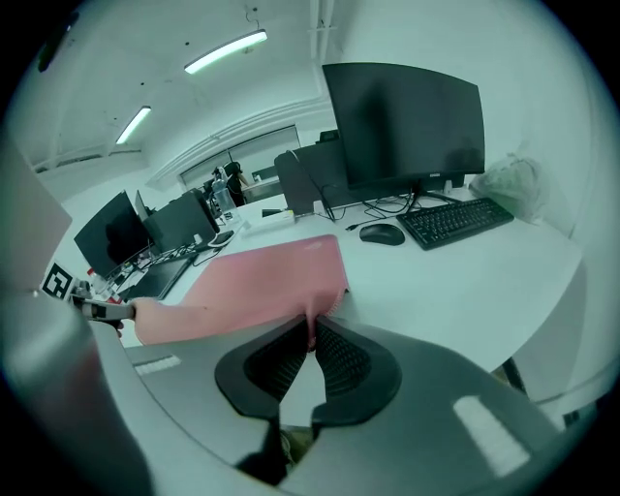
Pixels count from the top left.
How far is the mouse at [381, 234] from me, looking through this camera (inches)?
Depth: 12.7 inches.
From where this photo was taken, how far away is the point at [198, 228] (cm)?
59.6 centimetres.
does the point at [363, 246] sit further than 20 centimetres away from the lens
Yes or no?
yes
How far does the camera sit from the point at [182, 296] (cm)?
The camera is 32.5 centimetres from the point at [182, 296].
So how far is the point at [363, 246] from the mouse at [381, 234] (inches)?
It's about 2.0 inches.
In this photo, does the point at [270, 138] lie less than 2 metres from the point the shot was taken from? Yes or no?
no
